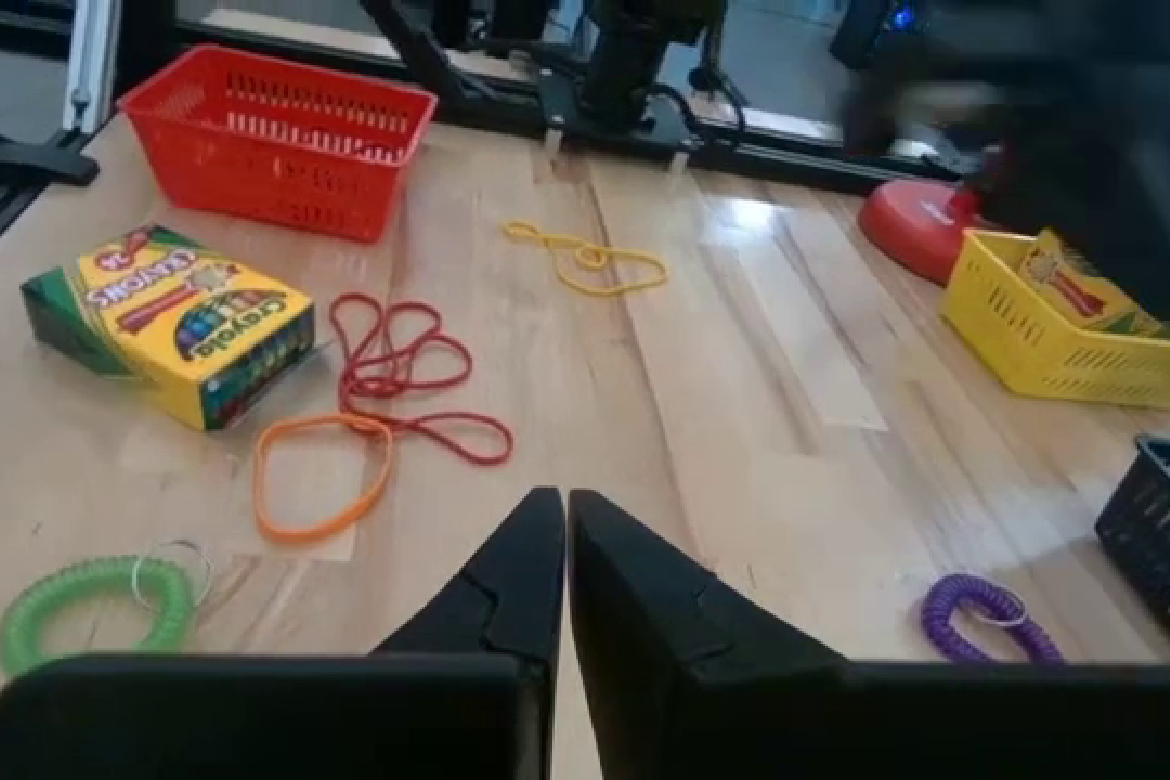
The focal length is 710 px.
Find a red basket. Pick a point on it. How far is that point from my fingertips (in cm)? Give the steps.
Where the fingertips would meet: pixel (575, 513), depth ≈ 10.9 cm
Red basket: pixel (241, 152), depth ≈ 37.0 cm
Ahead = object depth − fingertip depth = 37.0 − 10.9 = 26.1 cm
Right of the fingertips ≈ -15.1 cm
Down from the fingertips ≈ -14.6 cm
Total distance = √(ahead² + right² + down²) = √(26.1² + (-15.1)² + (-14.6)²) = 33.5 cm
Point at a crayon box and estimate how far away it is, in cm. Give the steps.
Location: (159, 313)
Opposite edges: (74, 262), (275, 376)
Apparent size = √((275 − 74)² + (376 − 262)²) = 231 px
Actual size ≈ 10.1 cm
Distance = focal length × actual size ÷ apparent size = 710 × 10.1 ÷ 231 = 31.0 cm
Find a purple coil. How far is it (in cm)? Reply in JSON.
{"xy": [958, 588], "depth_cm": 29.1}
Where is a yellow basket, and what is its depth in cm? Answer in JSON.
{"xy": [1056, 360], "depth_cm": 39.8}
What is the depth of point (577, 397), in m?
0.345
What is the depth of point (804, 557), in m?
0.297
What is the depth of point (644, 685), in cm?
6.5
